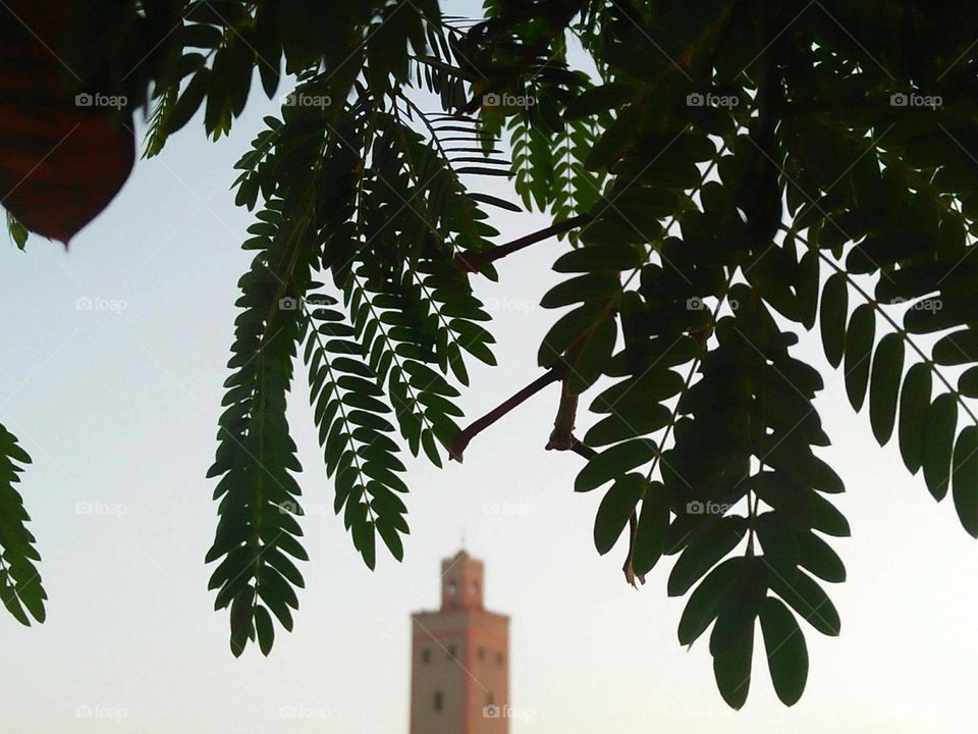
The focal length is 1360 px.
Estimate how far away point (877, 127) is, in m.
0.26
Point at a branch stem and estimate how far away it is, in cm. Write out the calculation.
Position in the image: (515, 245)
Edges: (455, 267), (590, 216)
Size in the image = sqrt((590 - 455)^2 + (267 - 216)^2) = 144 px
Real size: about 2.7 cm
Distance = focal length * real size / size in the image = 1360 * 2.7 / 144 = 25.5 cm
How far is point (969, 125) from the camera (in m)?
0.25
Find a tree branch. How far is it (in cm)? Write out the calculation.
Position in the image: (502, 410)
Edges: (448, 451), (563, 365)
Size in the image = sqrt((563 - 448)^2 + (451 - 365)^2) = 144 px
Real size: about 2.8 cm
Distance = focal length * real size / size in the image = 1360 * 2.8 / 144 = 26.4 cm
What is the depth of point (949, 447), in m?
0.25
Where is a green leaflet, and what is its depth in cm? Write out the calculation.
Position in the image: (885, 386)
Edges: (879, 443), (891, 333)
Size in the image = sqrt((891 - 879)^2 + (443 - 333)^2) = 111 px
Real size: about 2.0 cm
Distance = focal length * real size / size in the image = 1360 * 2.0 / 111 = 24.5 cm
